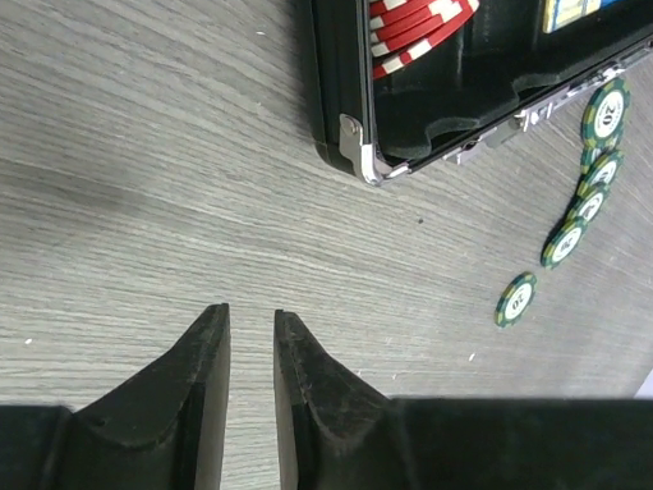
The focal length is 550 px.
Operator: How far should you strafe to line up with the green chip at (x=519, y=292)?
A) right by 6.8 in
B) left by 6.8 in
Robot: A)
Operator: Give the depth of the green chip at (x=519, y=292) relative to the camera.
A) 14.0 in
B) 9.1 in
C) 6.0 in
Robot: A)
